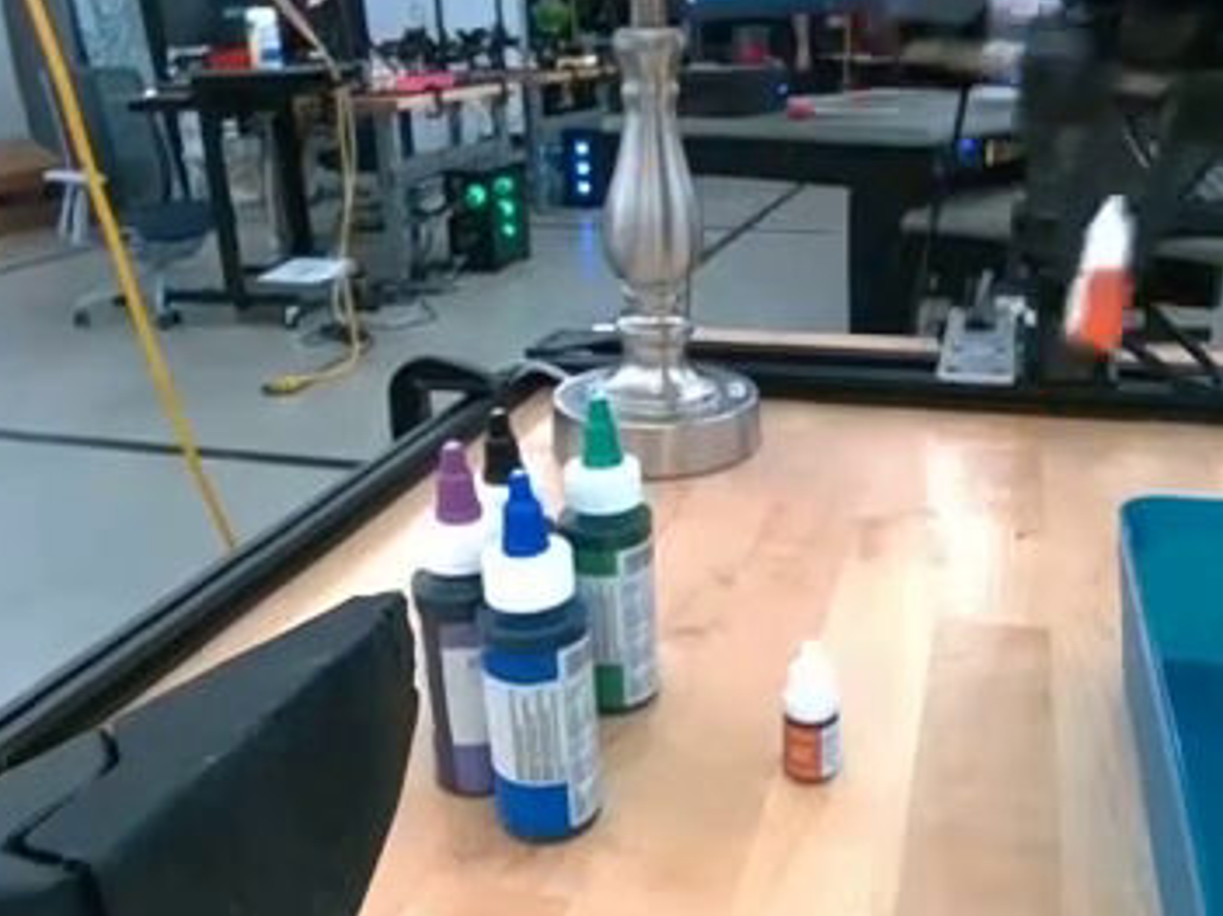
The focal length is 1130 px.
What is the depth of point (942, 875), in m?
0.34
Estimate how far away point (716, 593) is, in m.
0.50
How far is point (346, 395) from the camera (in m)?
3.23
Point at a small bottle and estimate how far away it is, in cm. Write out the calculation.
Pixel: (810, 698)
Edge pixels: (813, 642), (813, 781)
Size in pixels = 781 − 642 = 139 px
Real size ≈ 4.7 cm
Distance from the camera = focal length × real size / size in pixels = 1130 × 4.7 / 139 = 38.2 cm
